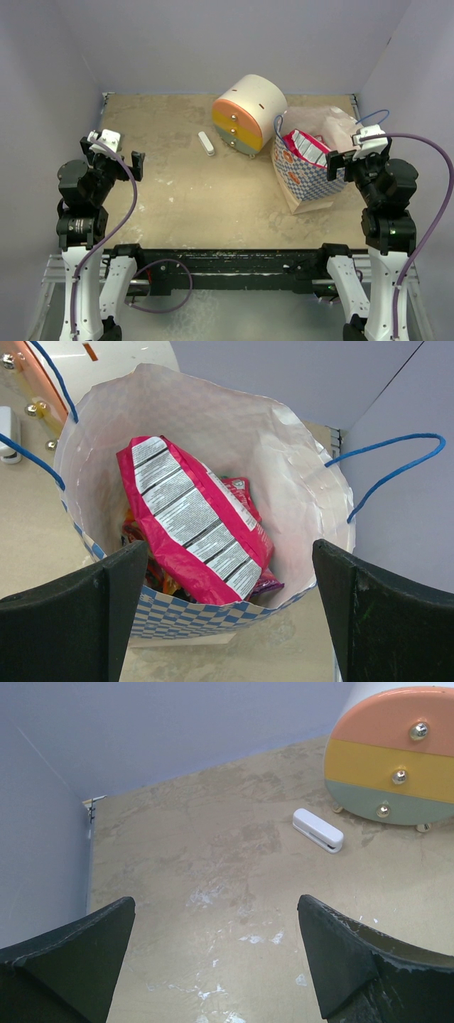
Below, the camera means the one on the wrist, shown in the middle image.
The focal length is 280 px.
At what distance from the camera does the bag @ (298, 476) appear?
About 35.3 centimetres

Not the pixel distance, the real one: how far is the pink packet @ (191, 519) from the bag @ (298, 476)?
About 14.6 centimetres

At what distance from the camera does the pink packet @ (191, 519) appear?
About 31.2 centimetres

